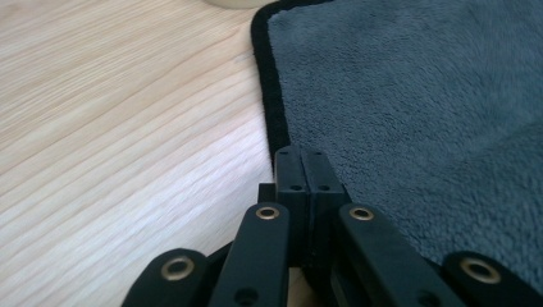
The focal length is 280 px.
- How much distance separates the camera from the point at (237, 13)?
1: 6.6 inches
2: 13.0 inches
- 1
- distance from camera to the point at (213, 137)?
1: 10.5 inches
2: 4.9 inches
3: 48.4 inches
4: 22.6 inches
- 2
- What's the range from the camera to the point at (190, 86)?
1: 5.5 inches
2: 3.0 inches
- 1
